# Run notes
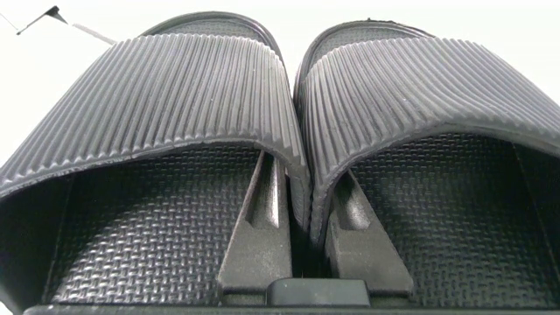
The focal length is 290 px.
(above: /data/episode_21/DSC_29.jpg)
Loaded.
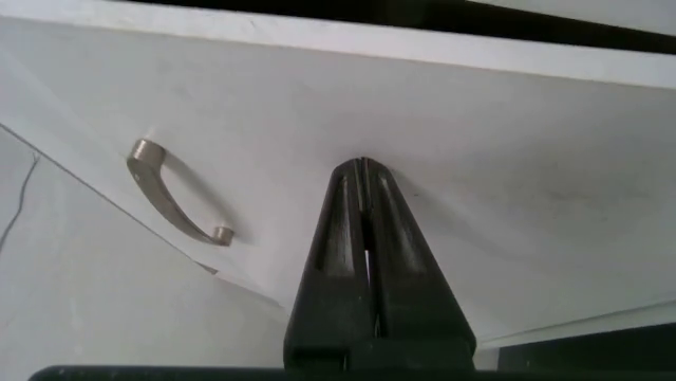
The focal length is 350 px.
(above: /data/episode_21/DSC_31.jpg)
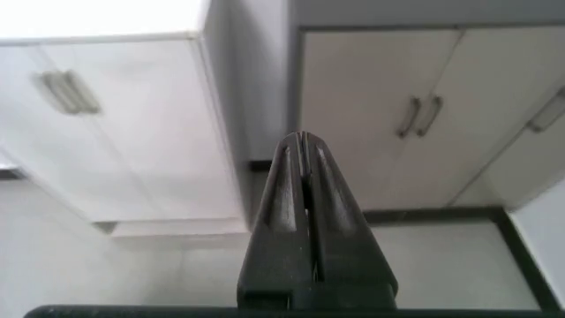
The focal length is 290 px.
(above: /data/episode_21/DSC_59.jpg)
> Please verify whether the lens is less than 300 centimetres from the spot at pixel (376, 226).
Yes.
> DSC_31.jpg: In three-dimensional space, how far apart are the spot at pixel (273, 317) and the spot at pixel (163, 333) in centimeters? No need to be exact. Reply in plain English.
roughly 25 centimetres
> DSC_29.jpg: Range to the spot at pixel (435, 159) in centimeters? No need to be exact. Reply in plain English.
Somewhere near 14 centimetres.
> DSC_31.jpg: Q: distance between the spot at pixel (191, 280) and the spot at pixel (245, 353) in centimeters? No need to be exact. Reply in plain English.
Looks like 22 centimetres.
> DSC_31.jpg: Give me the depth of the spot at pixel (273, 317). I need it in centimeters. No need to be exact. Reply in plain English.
83 centimetres from the camera.
